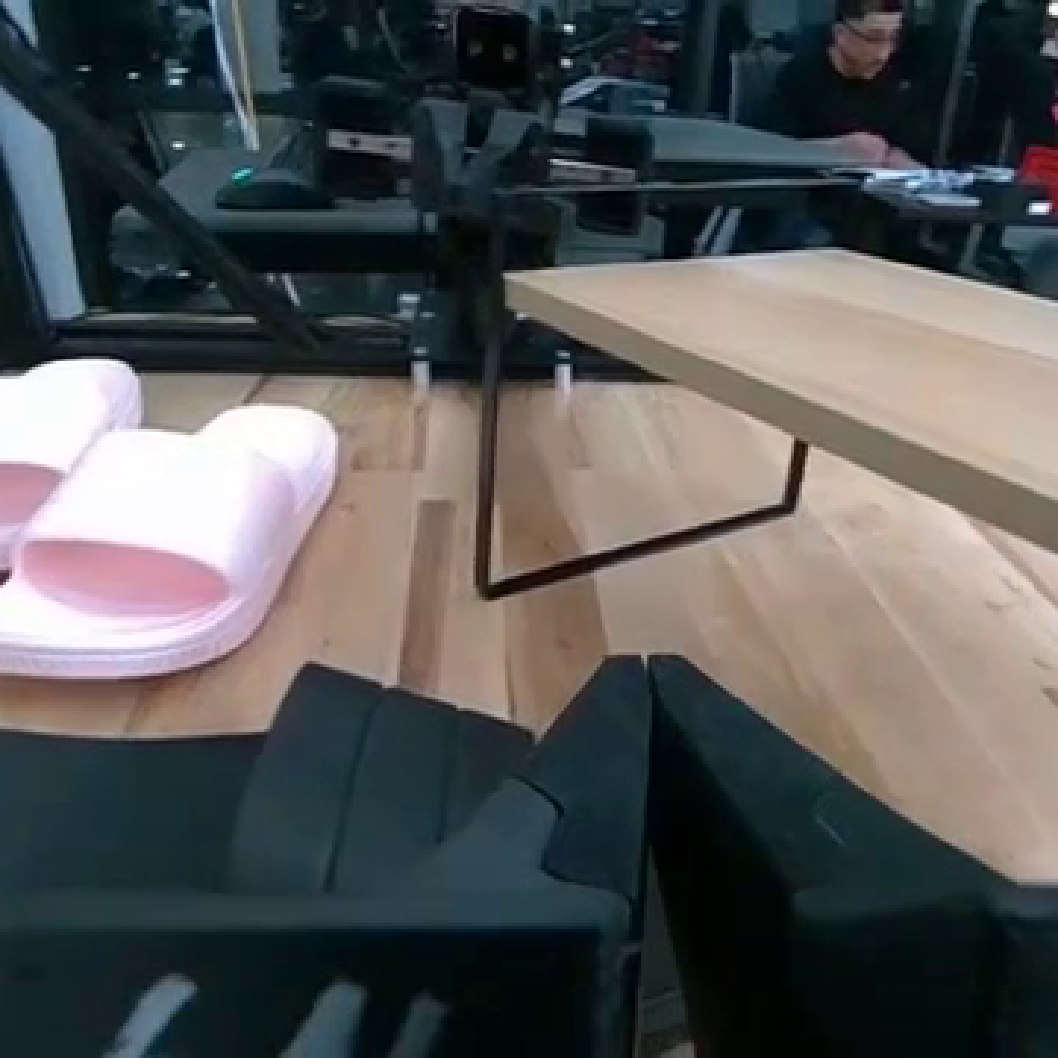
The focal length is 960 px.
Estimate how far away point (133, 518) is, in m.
0.38
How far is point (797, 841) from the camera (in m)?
0.06
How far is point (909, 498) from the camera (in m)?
0.57
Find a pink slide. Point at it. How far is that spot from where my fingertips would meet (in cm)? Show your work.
Where the fingertips would meet: at (659, 695), depth ≈ 10.9 cm
Pink slide: at (157, 545), depth ≈ 37.6 cm
Forward = object depth − fingertip depth = 37.6 − 10.9 = 26.7 cm
Right of the fingertips ≈ -17.3 cm
Down from the fingertips ≈ -1.4 cm
Distance = √(forward² + right² + down²) = √(26.7² + (-17.3)² + (-1.4)²) = 31.8 cm
